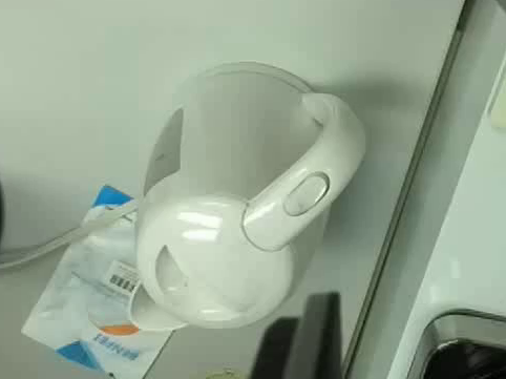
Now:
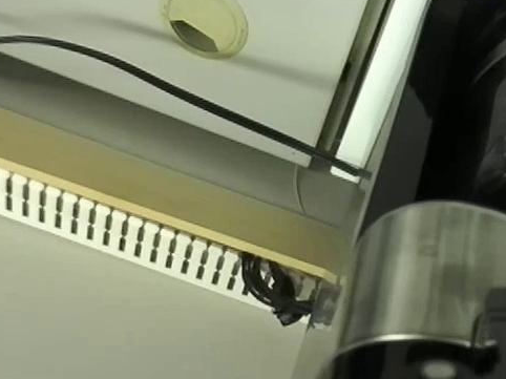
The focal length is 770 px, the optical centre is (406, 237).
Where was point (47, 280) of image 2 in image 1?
out of view
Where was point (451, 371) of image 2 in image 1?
on the gripper
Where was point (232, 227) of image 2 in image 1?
out of view
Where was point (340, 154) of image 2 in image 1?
out of view
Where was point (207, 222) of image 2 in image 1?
out of view
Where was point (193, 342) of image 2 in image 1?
out of view
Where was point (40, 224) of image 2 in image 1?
out of view
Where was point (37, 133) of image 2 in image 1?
out of view
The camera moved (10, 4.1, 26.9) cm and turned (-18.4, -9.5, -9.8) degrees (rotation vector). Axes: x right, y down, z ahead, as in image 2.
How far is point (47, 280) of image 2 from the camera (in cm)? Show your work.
In image 1: out of view, so can't triangulate
Estimated depth ≈ 58.4 cm
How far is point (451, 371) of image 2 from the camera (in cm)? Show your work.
In image 1: it moves with the camera, so can't triangulate
Estimated depth ≈ 12.1 cm
